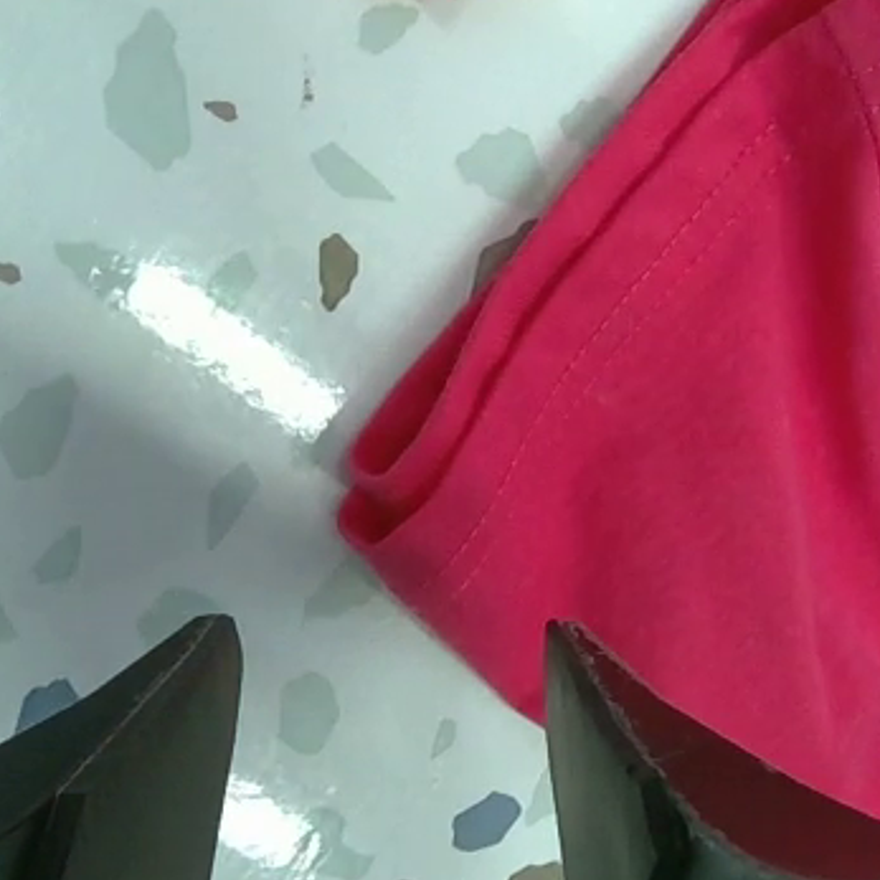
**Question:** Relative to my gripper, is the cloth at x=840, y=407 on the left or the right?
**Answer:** Right.

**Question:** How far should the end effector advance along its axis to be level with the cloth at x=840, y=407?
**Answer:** 7.4 centimeters.

